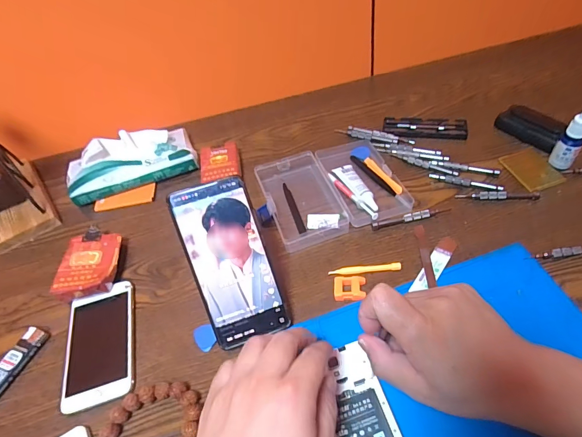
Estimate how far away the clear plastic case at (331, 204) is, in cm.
48.6
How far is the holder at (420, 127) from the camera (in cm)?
55.8
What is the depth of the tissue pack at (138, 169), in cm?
52.1
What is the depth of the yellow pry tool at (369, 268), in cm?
41.3
